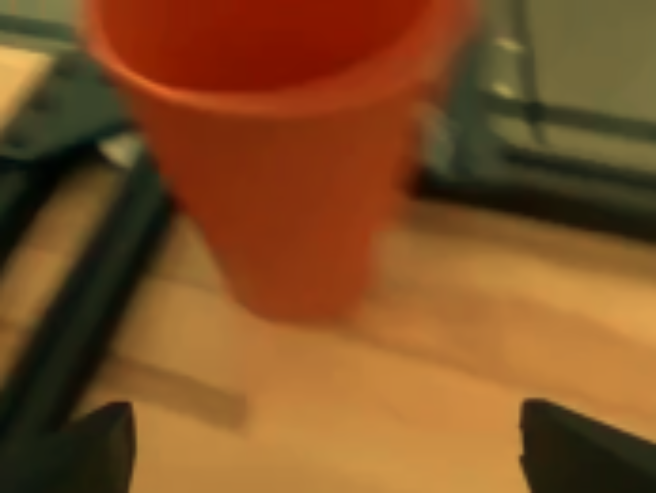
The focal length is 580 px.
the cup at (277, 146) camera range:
116 millimeters
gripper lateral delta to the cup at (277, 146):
Left: 11 millimeters
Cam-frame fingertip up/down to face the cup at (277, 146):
Up
